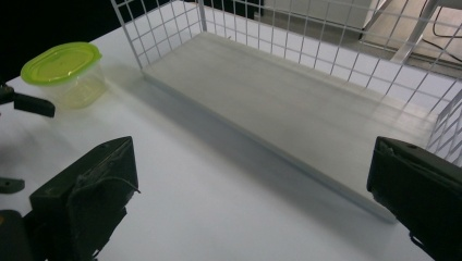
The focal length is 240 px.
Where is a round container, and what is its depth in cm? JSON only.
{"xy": [63, 71], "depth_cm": 31.9}
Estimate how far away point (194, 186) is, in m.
0.26
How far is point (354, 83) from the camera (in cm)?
34.3
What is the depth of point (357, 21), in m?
1.57
